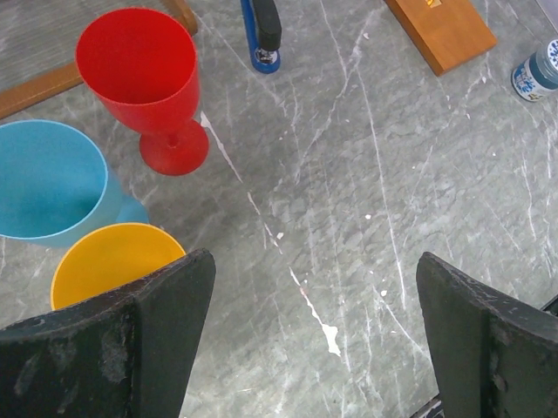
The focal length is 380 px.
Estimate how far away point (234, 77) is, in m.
0.471
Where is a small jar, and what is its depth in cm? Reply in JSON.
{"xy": [549, 69], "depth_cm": 52.6}
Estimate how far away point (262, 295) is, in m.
0.418
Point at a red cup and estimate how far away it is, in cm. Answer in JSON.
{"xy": [136, 51], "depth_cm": 31.6}
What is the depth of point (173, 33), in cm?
30.0
